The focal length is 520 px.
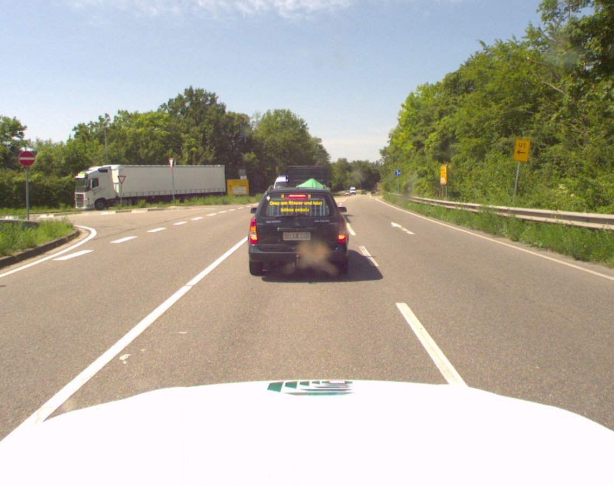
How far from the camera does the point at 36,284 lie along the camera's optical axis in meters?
8.10

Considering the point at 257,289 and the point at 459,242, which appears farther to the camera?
the point at 459,242

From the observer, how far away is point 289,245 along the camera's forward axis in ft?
26.6

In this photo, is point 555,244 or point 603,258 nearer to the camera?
point 603,258

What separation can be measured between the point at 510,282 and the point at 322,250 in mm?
2813

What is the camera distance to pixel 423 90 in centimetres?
5438

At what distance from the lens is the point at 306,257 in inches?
319

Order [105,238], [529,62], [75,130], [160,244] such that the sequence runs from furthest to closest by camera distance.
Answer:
[75,130] → [529,62] → [105,238] → [160,244]

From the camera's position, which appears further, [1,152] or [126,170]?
[1,152]

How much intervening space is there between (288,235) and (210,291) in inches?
58.4

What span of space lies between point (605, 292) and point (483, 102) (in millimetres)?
22885

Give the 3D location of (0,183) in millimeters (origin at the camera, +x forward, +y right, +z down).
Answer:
(47637, -28242, -5438)

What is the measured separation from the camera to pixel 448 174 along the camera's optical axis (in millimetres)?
31187

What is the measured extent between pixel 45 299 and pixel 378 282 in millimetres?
4626

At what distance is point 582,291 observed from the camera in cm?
722

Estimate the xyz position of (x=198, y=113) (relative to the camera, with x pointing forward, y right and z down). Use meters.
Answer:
(70.19, -15.03, -17.57)

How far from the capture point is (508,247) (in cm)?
1213

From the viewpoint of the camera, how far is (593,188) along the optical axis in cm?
1467

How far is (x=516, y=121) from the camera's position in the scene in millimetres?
23524

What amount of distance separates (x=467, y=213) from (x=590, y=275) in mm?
10224

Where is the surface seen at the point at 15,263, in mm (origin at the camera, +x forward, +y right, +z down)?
(10483, -5813, 386)

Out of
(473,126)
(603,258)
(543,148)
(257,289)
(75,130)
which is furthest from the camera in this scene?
(75,130)

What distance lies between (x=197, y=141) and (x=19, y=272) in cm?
5873
